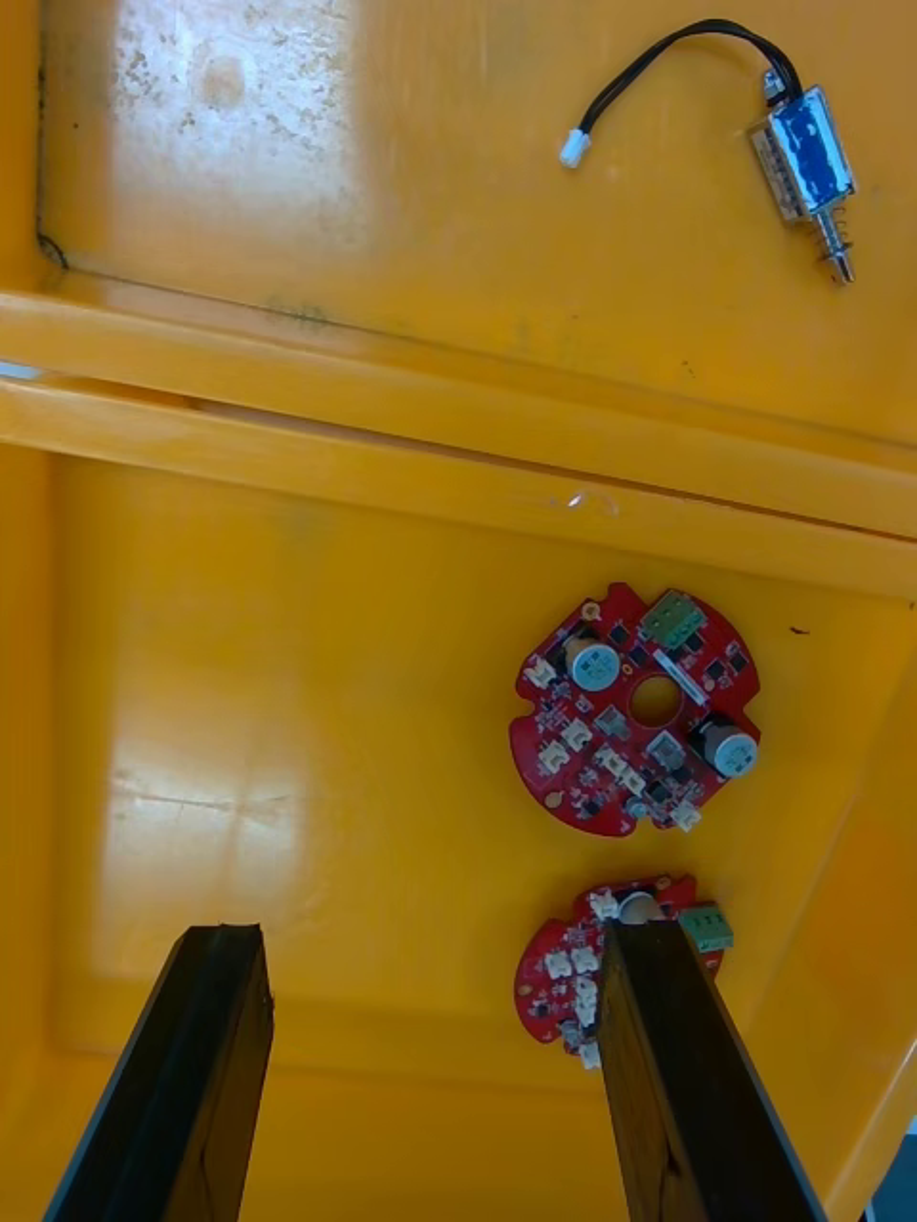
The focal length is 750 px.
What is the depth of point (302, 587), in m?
0.251
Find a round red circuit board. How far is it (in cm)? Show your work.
Position in the image: (581, 745)
Opposite edges: (544, 806), (728, 622)
Apparent size = √((728 - 544)² + (806 - 622)²) = 260 px
Actual size ≈ 9.1 cm
Distance from the camera = focal length × actual size / apparent size = 750 × 9.1 / 260 = 26.2 cm
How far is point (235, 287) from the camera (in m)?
0.219
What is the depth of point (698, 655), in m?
0.262
